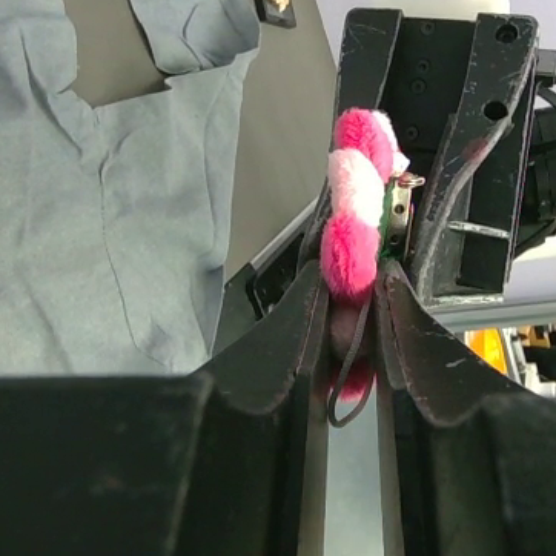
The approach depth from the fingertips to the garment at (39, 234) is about 11.8 cm.
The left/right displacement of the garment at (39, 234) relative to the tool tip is 17.7 cm left.
